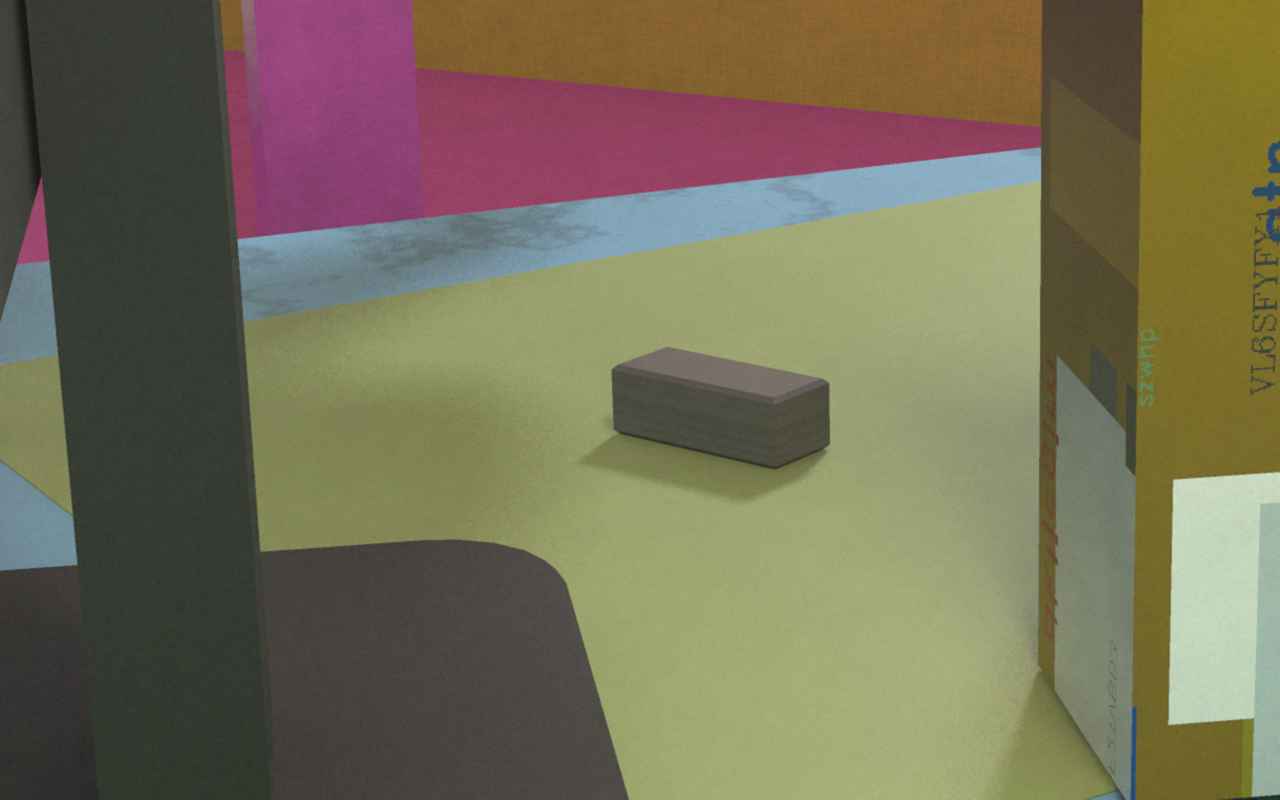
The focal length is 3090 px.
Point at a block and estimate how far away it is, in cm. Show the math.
Pixel: (721, 407)
Opposite edges: (612, 385), (829, 430)
Span in pixels = √((829 − 612)² + (430 − 385)²) = 222 px
Actual span ≈ 5.0 cm
Distance = focal length × actual span ÷ span in pixels = 3090 × 5.0 ÷ 222 = 69.6 cm
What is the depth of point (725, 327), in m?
0.762
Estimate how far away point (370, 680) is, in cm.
52.3
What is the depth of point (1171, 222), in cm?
45.9
